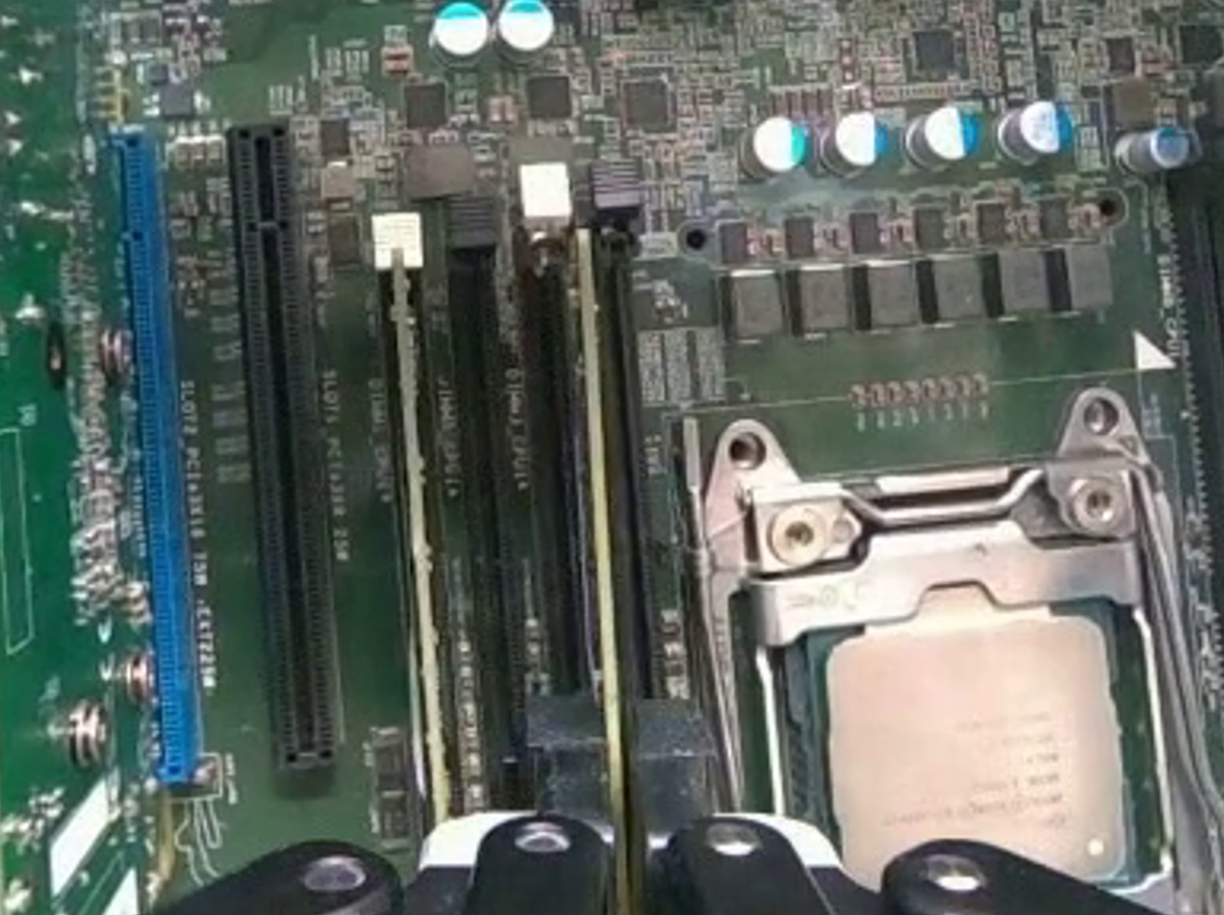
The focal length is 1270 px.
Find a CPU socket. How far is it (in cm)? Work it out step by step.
Pixel: (964, 700)
Endpoints: (717, 699), (1195, 656)
Size in pixels = √((1195 − 717)² + (699 − 656)²) = 480 px
True size ≈ 7.4 cm
Distance = focal length × true size ÷ size in pixels = 1270 × 7.4 ÷ 480 = 19.6 cm
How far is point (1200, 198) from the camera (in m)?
0.194
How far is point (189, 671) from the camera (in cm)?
17.8
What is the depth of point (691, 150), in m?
0.192
